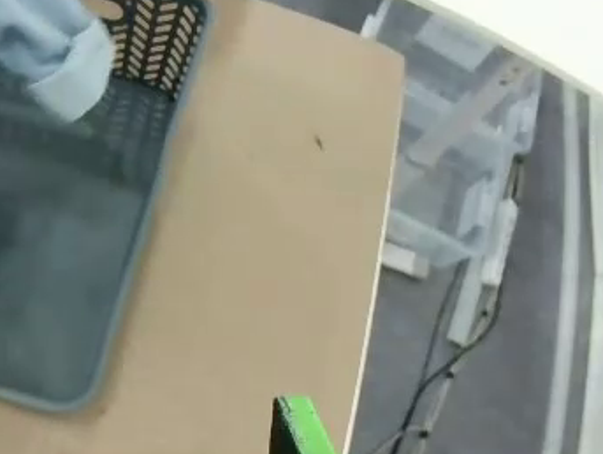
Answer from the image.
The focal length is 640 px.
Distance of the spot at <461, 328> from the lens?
Close to 1.54 metres.

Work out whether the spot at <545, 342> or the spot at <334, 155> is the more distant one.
Probably the spot at <545, 342>.

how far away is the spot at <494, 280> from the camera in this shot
I'd estimate 1.59 metres.

